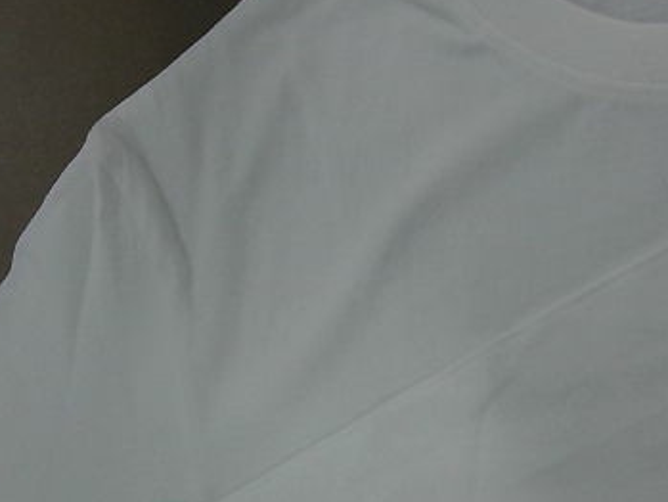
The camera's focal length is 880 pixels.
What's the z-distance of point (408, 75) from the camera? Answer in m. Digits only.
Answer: 0.312
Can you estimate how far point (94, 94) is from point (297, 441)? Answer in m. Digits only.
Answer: 0.173
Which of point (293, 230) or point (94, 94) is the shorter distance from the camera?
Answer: point (293, 230)
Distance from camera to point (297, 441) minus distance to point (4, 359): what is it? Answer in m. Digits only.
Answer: -0.070
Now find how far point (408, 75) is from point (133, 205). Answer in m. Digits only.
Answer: 0.129
